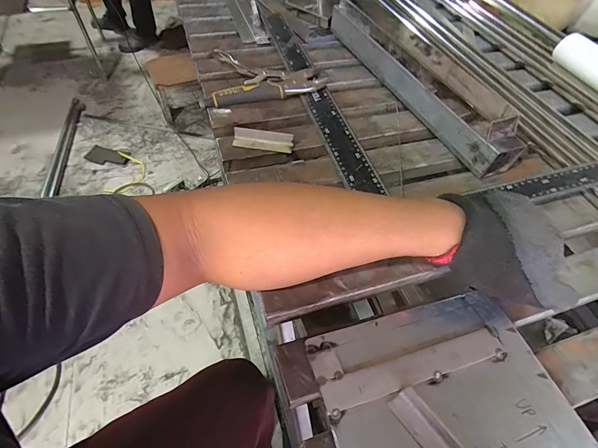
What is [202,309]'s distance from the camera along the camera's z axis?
1214 mm

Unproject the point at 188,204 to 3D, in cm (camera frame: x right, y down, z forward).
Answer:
(-10.1, -1.8, 30.8)

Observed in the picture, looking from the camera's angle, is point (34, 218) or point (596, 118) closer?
point (34, 218)

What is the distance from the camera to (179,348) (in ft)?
3.690

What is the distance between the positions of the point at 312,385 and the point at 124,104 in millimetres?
2142

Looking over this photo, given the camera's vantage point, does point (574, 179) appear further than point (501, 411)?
Yes

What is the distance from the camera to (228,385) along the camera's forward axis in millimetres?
589

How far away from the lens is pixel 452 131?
0.462 m

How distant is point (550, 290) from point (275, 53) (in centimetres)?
55.5

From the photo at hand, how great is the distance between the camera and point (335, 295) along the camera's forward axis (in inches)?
13.26

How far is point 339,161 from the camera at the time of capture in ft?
1.483

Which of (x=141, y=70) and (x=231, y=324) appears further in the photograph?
(x=141, y=70)

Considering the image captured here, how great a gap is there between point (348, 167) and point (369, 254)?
17.2 cm

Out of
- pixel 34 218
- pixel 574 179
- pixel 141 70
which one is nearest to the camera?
pixel 34 218

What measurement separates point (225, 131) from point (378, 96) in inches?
10.43

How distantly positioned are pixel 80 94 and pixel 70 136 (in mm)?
528

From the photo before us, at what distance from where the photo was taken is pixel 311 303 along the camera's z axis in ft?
1.087

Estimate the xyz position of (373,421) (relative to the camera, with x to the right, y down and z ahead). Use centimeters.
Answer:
(5.9, 15.8, 26.8)

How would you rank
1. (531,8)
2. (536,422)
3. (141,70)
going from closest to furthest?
(536,422), (531,8), (141,70)

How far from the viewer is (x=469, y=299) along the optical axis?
0.341 meters

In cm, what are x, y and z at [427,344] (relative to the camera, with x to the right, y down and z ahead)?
(11.8, 11.1, 30.8)

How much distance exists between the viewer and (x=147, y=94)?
199.9 centimetres

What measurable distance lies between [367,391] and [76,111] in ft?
6.674
